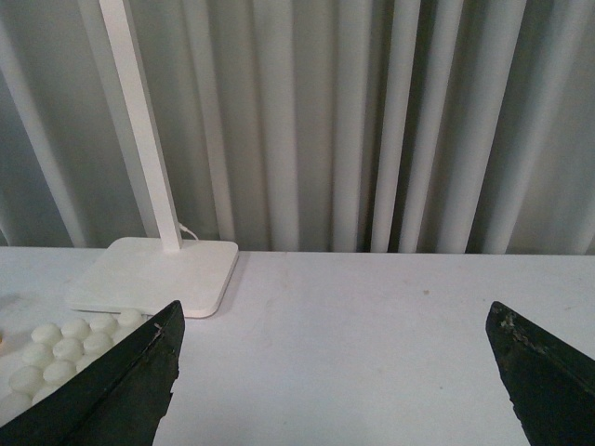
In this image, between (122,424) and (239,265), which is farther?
(239,265)

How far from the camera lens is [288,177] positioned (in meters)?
0.578

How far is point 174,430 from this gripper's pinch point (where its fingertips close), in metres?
0.328

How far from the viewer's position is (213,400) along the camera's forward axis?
0.378 metres

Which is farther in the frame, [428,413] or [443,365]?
[443,365]

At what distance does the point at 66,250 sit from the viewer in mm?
629

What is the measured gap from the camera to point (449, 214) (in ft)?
1.898

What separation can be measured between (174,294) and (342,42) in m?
0.399

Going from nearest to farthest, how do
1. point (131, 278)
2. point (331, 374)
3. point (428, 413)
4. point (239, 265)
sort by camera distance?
point (428, 413), point (331, 374), point (131, 278), point (239, 265)

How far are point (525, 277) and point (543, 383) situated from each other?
0.548 m

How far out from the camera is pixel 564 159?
1.829 ft

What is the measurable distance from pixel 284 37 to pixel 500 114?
0.319m

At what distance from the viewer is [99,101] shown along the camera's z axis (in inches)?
22.25

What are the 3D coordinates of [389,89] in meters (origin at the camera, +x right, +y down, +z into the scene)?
(0.120, -0.182, 0.487)

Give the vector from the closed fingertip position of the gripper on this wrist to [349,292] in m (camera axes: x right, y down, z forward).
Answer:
(0.064, 0.069, 0.422)

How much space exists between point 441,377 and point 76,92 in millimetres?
635

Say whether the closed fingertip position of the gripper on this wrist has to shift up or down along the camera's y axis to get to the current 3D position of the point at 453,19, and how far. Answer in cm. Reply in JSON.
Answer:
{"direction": "up", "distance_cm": 26.6}

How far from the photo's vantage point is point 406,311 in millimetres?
486

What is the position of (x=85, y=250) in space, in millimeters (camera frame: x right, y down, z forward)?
(-364, 39, 628)

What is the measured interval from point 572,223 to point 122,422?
28.19 inches

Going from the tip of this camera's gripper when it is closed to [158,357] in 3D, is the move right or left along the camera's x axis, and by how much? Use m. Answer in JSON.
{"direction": "left", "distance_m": 0.039}

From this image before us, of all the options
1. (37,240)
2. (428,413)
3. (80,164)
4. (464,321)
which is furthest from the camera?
(37,240)

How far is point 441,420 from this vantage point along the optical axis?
352 millimetres

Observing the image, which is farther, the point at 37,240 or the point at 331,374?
the point at 37,240

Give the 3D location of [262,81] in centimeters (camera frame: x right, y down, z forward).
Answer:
(-5.0, -20.6, 52.0)

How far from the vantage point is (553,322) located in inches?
18.23

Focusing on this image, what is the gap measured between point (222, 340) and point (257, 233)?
0.262 metres
